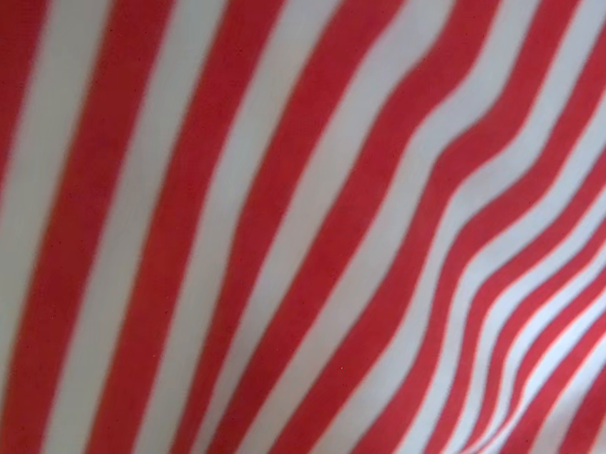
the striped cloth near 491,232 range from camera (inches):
2.9
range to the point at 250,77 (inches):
2.5
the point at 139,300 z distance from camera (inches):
2.7
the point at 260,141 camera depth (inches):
2.6
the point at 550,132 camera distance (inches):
2.7
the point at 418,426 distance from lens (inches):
3.2
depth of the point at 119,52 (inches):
2.4
